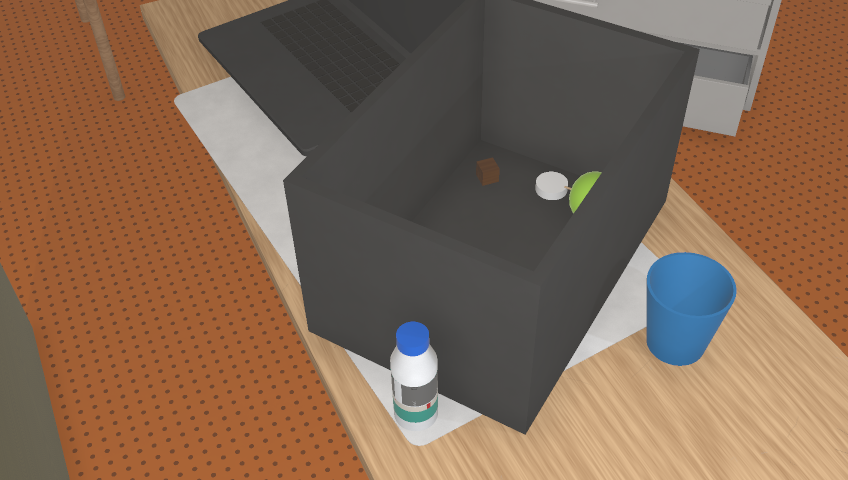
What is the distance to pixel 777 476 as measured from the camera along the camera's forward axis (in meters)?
0.905

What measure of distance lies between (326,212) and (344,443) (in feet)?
2.831

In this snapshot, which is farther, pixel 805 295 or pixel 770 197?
pixel 770 197

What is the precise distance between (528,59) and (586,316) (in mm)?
319

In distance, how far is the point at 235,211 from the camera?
2.054m

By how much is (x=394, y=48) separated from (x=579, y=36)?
384 millimetres

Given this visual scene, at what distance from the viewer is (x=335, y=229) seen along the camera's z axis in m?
0.884

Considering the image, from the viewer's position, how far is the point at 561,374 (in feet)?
3.244

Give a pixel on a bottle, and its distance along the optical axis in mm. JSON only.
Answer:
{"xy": [414, 378], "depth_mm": 883}

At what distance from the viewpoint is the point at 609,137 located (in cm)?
113.1

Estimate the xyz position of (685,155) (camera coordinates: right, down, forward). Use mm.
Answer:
(585, -189, 2151)

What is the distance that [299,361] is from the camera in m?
1.774

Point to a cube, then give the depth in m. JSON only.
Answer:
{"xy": [487, 171], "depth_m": 1.171}

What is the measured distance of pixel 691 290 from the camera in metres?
1.003

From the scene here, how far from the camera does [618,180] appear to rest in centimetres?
89.3

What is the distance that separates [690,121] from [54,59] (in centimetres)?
158.3

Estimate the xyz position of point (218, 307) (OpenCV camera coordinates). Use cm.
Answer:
(-39.9, 13.1, 186.8)

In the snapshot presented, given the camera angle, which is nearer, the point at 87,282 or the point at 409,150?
the point at 409,150

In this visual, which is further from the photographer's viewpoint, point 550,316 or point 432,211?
point 432,211
